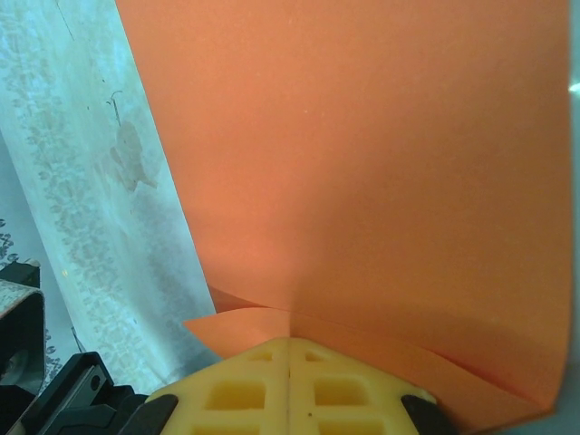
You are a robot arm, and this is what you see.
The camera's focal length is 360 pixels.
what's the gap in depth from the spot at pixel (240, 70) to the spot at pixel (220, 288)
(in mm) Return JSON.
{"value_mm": 41}

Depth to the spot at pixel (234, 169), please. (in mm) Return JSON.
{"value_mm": 91}

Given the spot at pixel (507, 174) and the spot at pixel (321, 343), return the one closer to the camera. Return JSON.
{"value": "spot at pixel (507, 174)"}

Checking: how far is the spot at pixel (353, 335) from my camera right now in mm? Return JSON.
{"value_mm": 79}

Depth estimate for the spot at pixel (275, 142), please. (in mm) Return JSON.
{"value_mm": 77}

